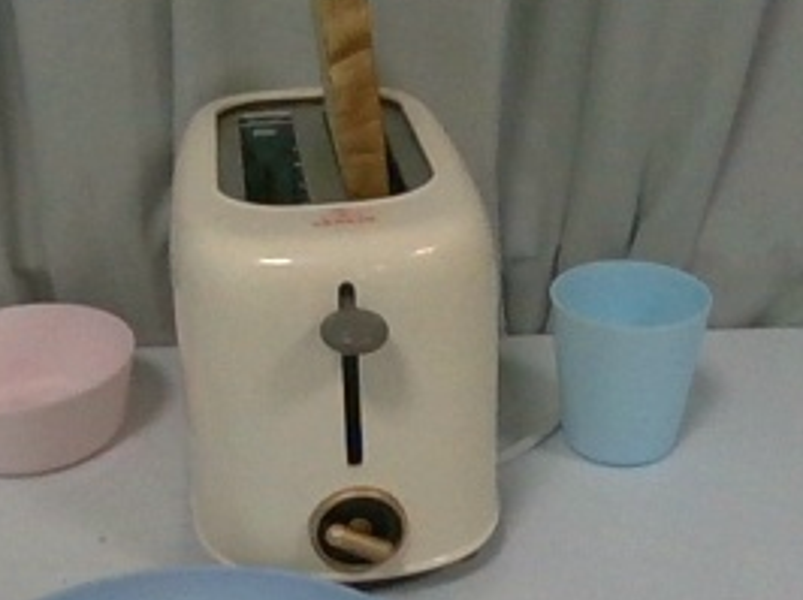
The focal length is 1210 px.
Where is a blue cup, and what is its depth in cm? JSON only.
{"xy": [635, 363], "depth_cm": 56.1}
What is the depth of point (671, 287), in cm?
60.1
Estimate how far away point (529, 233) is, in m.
0.67
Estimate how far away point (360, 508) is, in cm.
48.1
